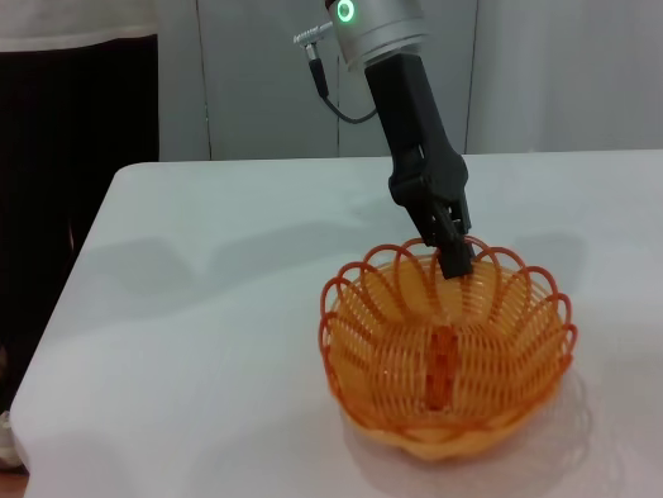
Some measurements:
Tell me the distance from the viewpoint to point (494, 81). 1687 millimetres
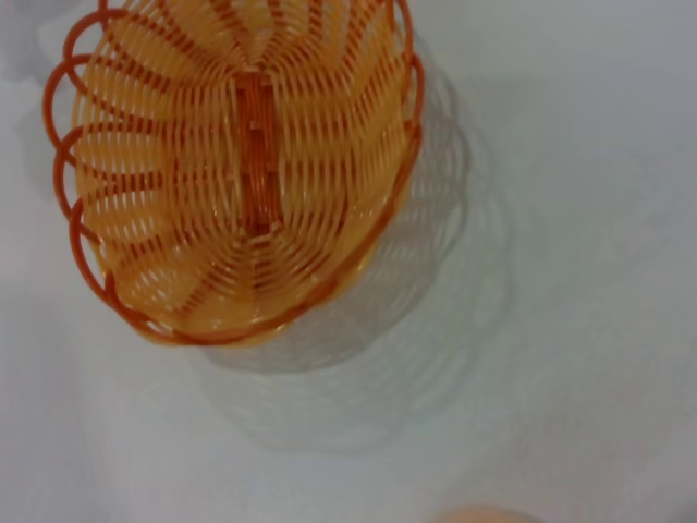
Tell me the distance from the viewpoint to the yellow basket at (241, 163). 261 millimetres
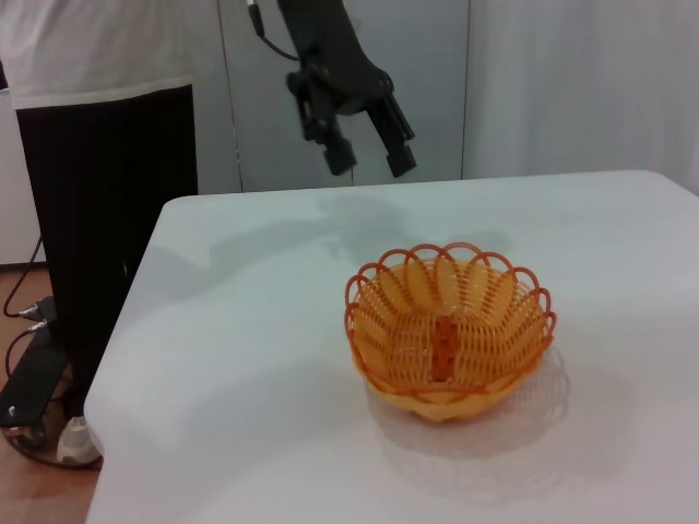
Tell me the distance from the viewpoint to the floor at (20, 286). 2013 millimetres
